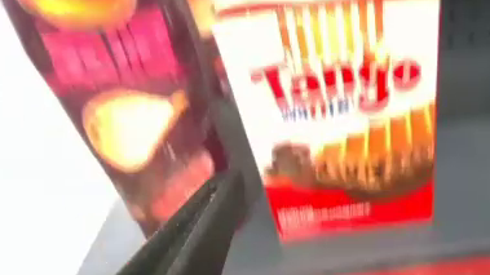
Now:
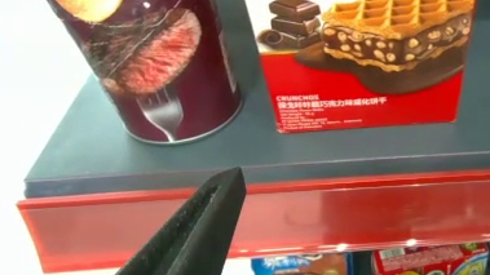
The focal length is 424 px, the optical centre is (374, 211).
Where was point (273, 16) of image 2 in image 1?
[274, 152]
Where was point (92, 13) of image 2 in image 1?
[129, 160]
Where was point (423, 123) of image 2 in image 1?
[404, 222]
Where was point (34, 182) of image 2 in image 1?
out of view
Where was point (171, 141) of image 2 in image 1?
hidden
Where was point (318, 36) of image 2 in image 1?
[310, 166]
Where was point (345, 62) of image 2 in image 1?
[334, 182]
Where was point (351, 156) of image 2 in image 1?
[343, 257]
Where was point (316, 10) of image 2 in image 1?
[307, 146]
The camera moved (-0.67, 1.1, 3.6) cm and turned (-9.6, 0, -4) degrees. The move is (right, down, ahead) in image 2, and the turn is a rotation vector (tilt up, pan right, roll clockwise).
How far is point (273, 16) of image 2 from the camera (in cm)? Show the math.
Match in image 1: (274, 152)
Lens distortion: small
With the camera's turn undone = (274, 152) rotated by (9.6, 0, 4) degrees = (277, 70)
Parallax in y = 70 - 16 = 54 px
Pixels from centre = 70 - 211 = -141 px
Depth = (focal length × move down - pixels from centre × move ahead) / parallax = (424 × 1.1 - (-141) × 3.6) / 54 = (466.4 - (-507.6)) / 54 = 974 / 54 = 18.0 cm
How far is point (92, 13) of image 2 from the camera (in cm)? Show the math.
Match in image 1: (129, 160)
Lens distortion: small
With the camera's turn undone = (129, 160) rotated by (9.6, 0, 4) degrees = (126, 68)
Parallax in y = 68 - 13 = 55 px
Pixels from centre = 68 - 211 = -143 px
Depth = (focal length × move down - pixels from centre × move ahead) / parallax = (424 × 1.1 - (-143) × 3.6) / 55 = (466.4 - (-514.8)) / 55 = 981.2 / 55 = 17.8 cm
